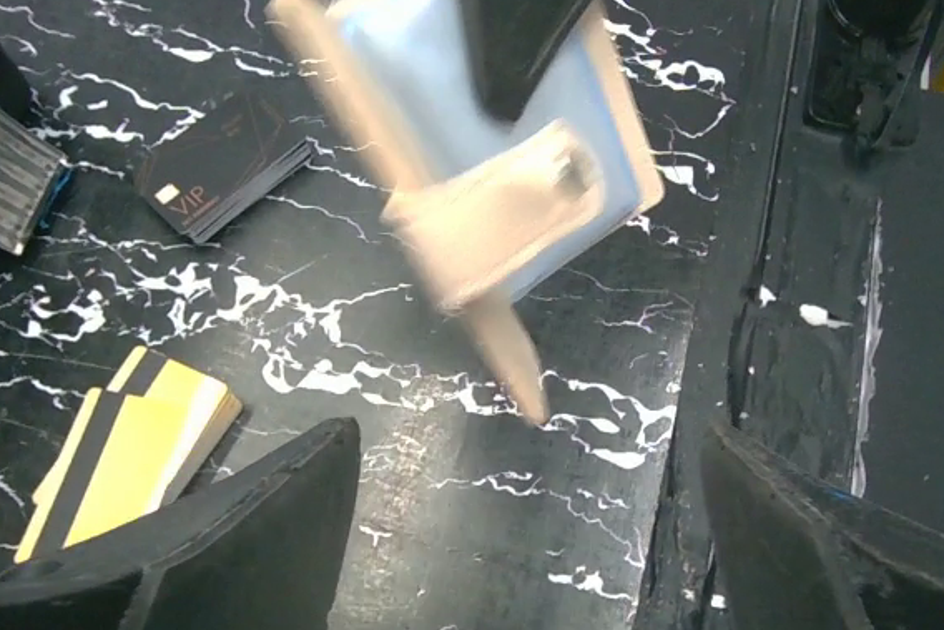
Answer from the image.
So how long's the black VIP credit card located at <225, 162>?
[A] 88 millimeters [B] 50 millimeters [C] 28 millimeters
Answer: [A]
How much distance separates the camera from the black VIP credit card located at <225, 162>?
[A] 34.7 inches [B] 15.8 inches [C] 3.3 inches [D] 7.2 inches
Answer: [B]
